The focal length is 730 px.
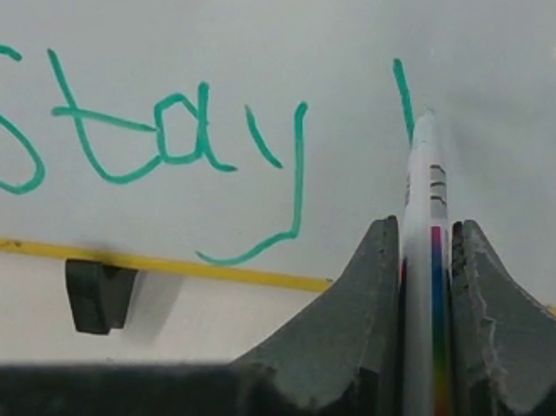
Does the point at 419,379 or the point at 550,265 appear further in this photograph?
the point at 550,265

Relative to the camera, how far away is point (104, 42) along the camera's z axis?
0.25 meters

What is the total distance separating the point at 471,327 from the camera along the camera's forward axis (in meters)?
0.09

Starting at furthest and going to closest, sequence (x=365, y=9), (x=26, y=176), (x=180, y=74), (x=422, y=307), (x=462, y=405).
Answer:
(x=26, y=176) → (x=180, y=74) → (x=365, y=9) → (x=422, y=307) → (x=462, y=405)

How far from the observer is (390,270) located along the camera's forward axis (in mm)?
113

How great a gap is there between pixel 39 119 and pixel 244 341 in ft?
0.38

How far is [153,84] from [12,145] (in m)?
0.06

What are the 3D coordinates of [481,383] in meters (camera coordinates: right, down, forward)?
(0.020, 0.018, 0.071)

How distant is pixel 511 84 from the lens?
222 mm

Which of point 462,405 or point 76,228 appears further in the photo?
point 76,228

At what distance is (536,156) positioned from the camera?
0.767 feet

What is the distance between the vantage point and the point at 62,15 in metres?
0.25

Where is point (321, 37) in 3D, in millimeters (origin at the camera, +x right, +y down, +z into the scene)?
(14, -54, 231)

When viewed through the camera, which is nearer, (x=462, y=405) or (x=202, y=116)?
(x=462, y=405)

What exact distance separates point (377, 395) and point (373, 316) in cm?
1.6

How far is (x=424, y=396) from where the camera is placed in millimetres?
96

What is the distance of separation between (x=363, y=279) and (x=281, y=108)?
0.15 meters

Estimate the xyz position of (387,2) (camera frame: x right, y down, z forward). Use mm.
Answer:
(34, -63, 218)

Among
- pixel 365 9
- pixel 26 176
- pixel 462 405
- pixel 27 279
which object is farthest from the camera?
pixel 27 279

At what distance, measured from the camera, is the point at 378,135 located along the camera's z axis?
24.4cm

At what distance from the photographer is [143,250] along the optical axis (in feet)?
0.97

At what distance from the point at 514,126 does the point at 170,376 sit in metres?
0.21

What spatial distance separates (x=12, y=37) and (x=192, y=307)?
0.13 m
